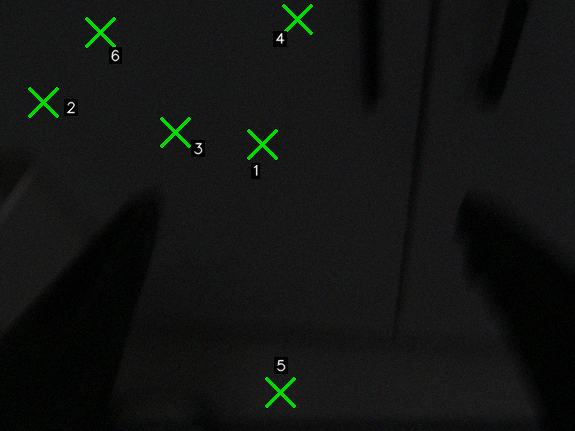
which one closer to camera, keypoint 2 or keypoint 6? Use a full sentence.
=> Keypoint 2 and keypoint 6 differ in depth, and the closer of them is keypoint 6.
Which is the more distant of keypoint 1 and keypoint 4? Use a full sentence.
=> When keypoint 1 and keypoint 4 are compared by camera distance, the farther is keypoint 1.
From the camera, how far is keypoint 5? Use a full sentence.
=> The distance from the camera to keypoint 5 comes out to 28.1 in.
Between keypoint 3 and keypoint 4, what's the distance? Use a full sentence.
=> As the crow flies, keypoint 3 to keypoint 4 is 6.0 in.
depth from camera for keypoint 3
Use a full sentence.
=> Looking through the camera, keypoint 3 is about 13.8 in away.
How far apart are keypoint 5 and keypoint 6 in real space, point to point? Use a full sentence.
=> The 3D distance between keypoint 5 and keypoint 6 comes to 25.3 in.
